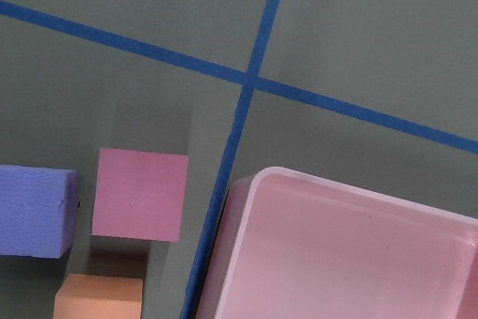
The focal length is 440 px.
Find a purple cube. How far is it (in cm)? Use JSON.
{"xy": [24, 212], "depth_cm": 28.9}
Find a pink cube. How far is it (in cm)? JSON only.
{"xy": [140, 194], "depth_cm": 29.4}
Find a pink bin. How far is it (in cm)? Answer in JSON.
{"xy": [326, 304], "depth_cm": 37.2}
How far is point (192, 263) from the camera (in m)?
0.36
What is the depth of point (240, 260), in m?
0.36
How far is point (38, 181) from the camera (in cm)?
28.9
